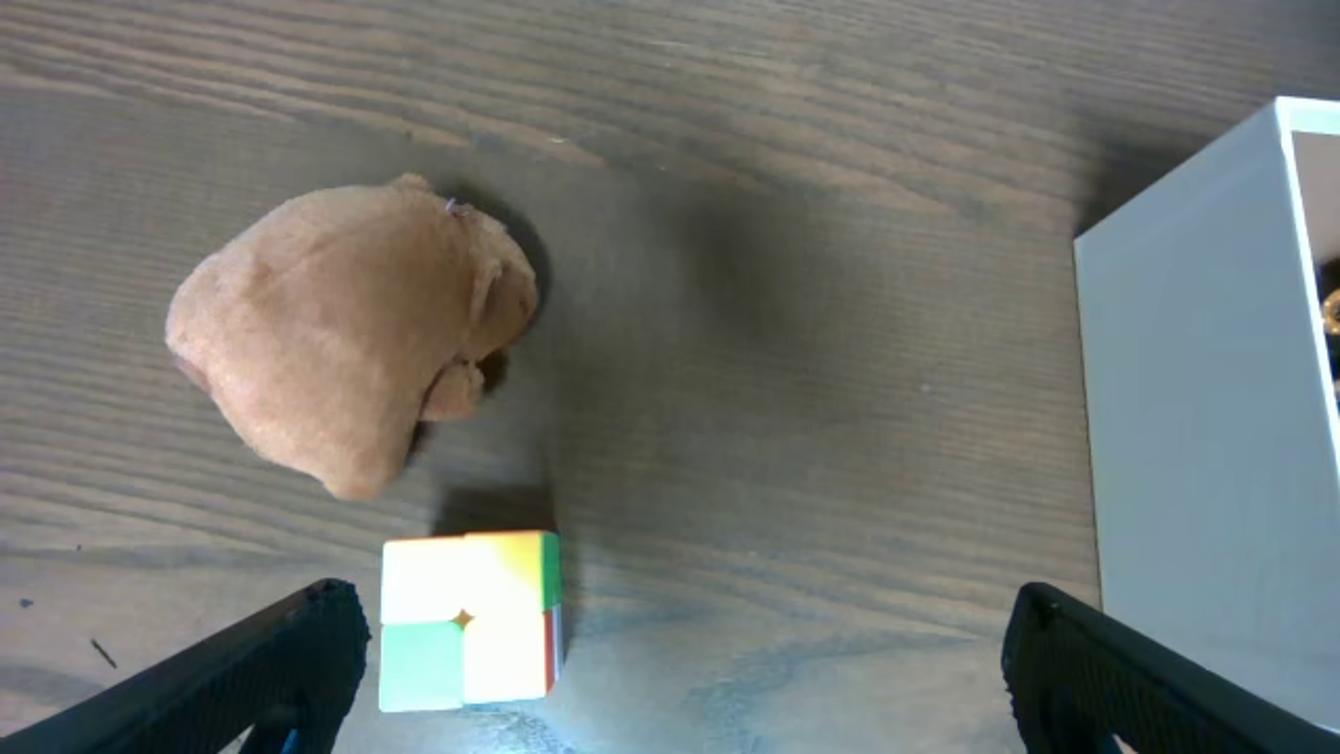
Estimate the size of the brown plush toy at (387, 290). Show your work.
True span ≈ 9.9 cm
Endpoints: (235, 426), (476, 212)
Apparent span = √((476 - 235)² + (426 - 212)²) = 322 px
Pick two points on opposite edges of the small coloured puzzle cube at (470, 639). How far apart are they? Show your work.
True span ≈ 4.8 cm
Endpoints: (470, 535), (470, 702)
Apparent span = 702 - 535 = 167 px
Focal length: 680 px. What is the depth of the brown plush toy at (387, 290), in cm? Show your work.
Distance = focal length × true span / apparent span = 680 × 9.9 / 322 = 20.9 cm
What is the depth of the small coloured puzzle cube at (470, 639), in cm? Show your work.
Distance = focal length × true span / apparent span = 680 × 4.8 / 167 = 19.5 cm
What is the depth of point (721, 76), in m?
0.316
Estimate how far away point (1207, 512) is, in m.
0.229
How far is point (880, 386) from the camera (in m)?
0.285
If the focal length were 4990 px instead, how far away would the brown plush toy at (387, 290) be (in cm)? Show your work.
Distance = focal length × true span / apparent span = 4990 × 9.9 / 322 = 153.4 cm
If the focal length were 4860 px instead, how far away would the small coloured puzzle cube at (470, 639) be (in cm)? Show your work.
Distance = focal length × true span / apparent span = 4860 × 4.8 / 167 = 139.7 cm
